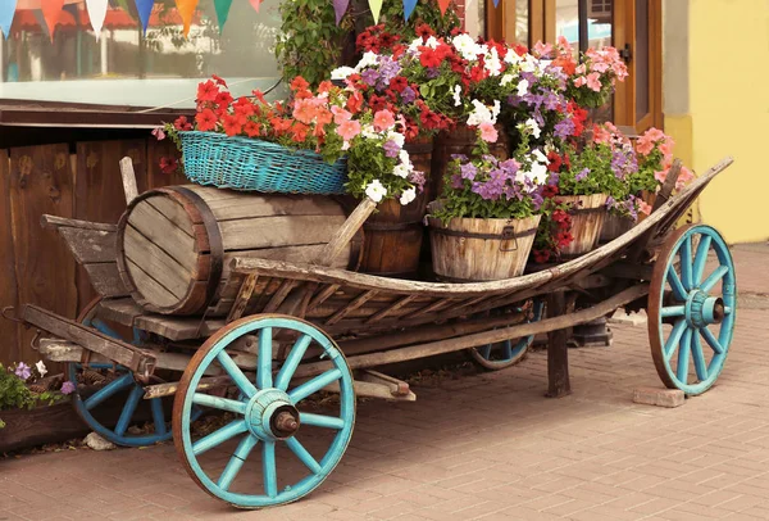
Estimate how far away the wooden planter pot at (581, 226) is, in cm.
612.1
